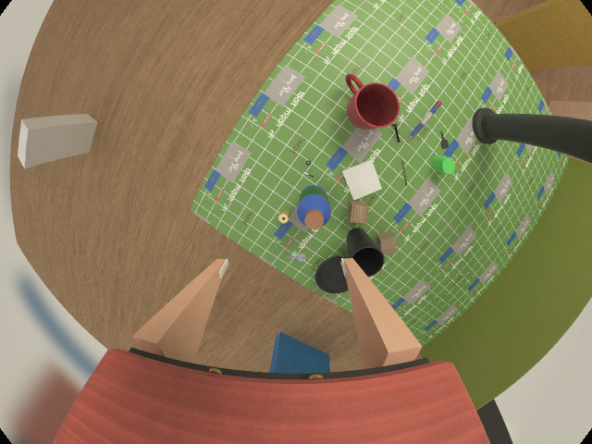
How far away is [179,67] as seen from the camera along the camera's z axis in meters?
1.093

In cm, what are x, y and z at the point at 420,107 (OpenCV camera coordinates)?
(26.8, -24.6, 38.8)

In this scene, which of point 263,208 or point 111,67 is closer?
point 263,208

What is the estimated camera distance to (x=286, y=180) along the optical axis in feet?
1.540

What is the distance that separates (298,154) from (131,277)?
219.3 cm

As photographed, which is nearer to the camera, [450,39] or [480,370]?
[450,39]

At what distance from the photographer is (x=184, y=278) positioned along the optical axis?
1.680m

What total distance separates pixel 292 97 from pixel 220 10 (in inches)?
52.53

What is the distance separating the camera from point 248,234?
0.521 m

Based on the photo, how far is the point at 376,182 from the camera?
17.66 inches

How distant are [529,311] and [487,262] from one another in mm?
218

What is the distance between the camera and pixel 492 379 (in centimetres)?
33.5

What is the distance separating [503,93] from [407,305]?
26.08 inches

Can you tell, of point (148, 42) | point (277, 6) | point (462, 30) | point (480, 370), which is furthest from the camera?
point (148, 42)

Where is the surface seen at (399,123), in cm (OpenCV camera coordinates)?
(21.7, -20.7, 40.6)

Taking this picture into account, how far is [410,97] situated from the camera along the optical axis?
0.383 m

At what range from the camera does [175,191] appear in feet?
4.619
